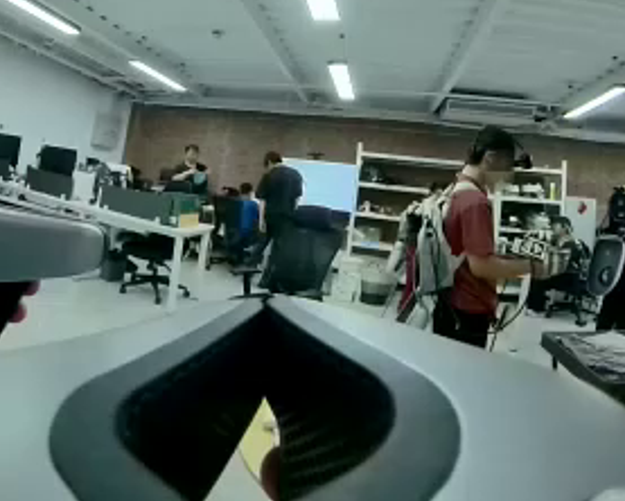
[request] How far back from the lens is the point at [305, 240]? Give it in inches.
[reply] 102.1 in from the camera.
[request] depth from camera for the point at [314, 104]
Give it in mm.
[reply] Approximately 4388 mm.
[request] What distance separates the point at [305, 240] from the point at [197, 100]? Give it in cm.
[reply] About 318.0 cm, straight-line.
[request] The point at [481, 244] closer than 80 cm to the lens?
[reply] no
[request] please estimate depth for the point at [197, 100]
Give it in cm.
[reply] It's roughly 440.4 cm from the lens.
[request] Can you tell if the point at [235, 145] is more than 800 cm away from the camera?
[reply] no
